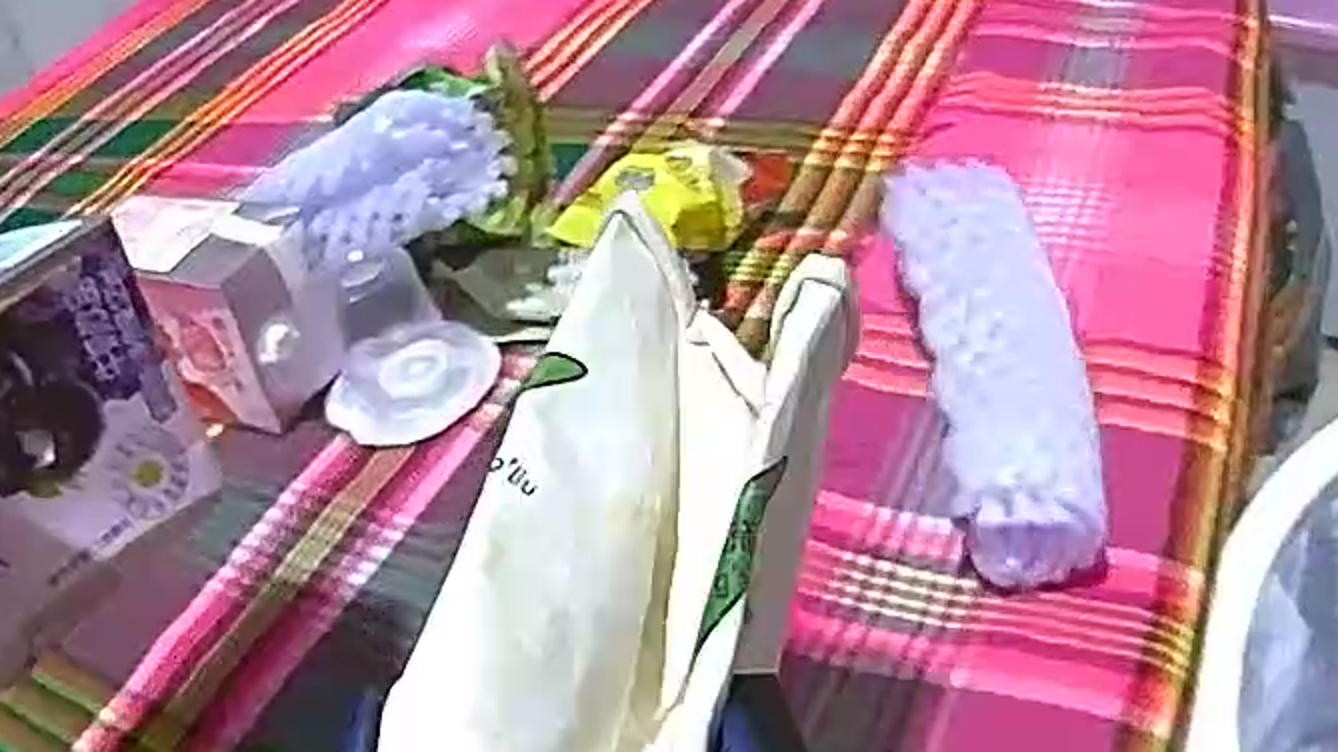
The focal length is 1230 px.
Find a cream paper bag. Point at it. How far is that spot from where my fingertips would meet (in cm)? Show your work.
Where the fingertips would meet: pixel (544, 749), depth ~ 12.9 cm
Cream paper bag: pixel (605, 647), depth ~ 11.8 cm
Ahead = object depth - fingertip depth = 11.8 - 12.9 = -1.1 cm
Right of the fingertips ~ 0.6 cm
Down from the fingertips ~ -1.4 cm
Total distance = sqrt(ahead**2 + right**2 + down**2) = sqrt((-1.1)**2 + 0.6**2 + (-1.4)**2) = 1.9 cm
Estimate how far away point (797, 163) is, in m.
0.376
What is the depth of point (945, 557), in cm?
24.5
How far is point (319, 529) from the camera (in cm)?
29.6
